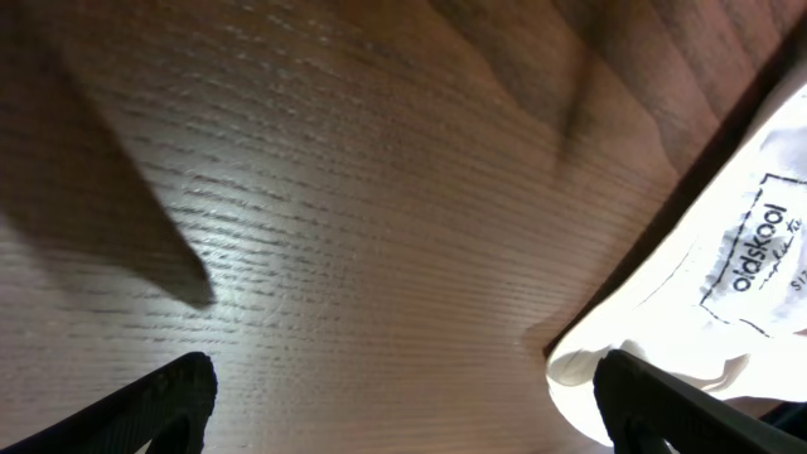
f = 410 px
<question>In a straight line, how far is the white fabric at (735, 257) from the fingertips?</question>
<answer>5.5 in</answer>
